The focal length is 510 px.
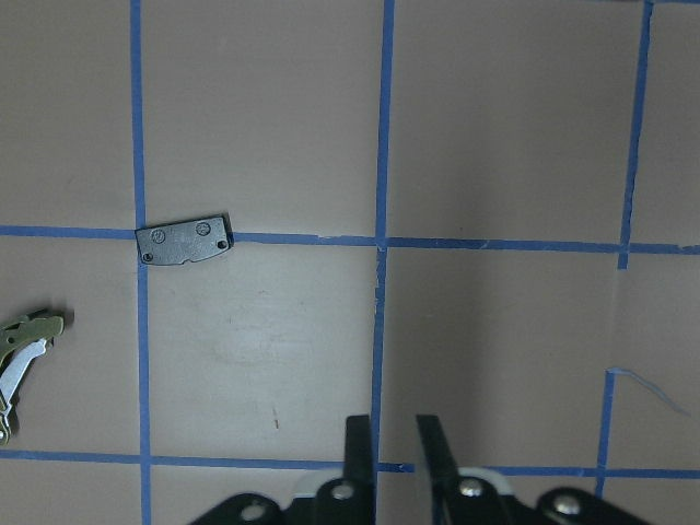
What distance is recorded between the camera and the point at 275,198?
50.2cm

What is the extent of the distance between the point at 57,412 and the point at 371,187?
40.4 centimetres

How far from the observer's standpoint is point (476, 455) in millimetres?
536

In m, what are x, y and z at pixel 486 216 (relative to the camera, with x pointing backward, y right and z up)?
(-0.504, 0.132, 0.048)

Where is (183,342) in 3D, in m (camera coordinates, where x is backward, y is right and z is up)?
(-0.522, -0.174, -0.081)

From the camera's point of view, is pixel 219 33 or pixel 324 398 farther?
pixel 324 398

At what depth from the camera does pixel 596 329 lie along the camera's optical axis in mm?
518

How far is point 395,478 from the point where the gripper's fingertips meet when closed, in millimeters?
417

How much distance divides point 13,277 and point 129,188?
0.500 feet

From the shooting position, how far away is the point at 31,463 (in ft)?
1.77

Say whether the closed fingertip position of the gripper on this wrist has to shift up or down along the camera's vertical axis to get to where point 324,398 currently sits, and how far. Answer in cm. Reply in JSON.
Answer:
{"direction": "down", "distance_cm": 8.2}

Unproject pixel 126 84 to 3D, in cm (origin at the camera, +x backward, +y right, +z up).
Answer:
(-48.8, -21.8, 17.3)

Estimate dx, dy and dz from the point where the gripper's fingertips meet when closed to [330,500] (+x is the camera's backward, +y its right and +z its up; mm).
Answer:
(50, -17, 6)

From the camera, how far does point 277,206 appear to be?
1.650 feet

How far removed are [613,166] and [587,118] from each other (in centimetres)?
5.3

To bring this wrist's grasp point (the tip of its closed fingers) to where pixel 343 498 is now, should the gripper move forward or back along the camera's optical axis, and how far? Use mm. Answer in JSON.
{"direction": "back", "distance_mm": 50}

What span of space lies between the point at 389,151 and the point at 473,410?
0.28 m

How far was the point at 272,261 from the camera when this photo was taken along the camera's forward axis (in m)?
0.51

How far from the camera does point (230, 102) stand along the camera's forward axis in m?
0.49

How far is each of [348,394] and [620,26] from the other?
447mm

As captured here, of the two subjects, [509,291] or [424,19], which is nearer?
[424,19]

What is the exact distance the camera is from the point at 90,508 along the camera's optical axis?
0.55m

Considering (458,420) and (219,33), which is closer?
(219,33)

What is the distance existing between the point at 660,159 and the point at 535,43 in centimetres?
16.7

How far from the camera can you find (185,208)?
504mm
